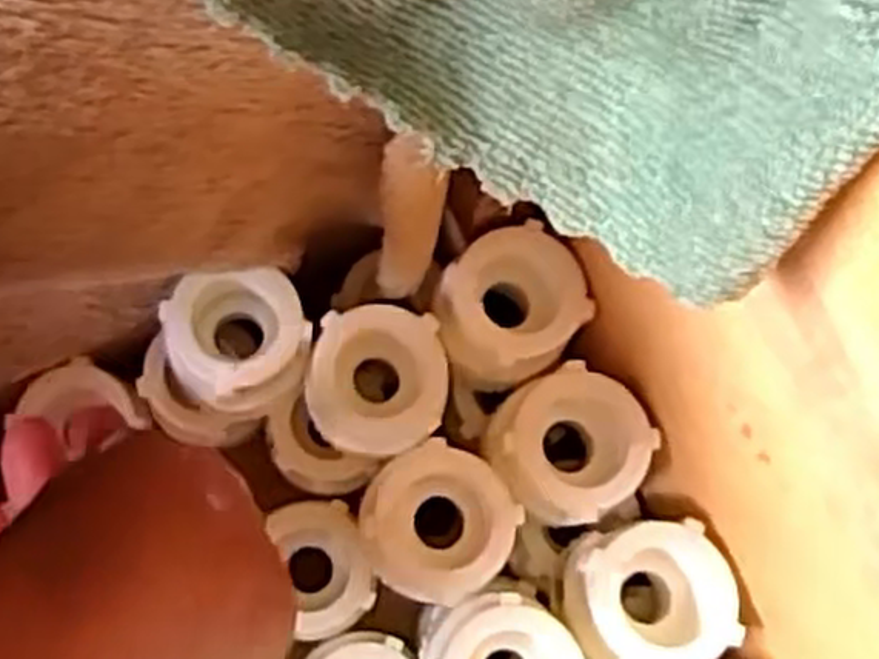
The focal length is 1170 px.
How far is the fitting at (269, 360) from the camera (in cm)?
33.2
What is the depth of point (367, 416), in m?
0.306
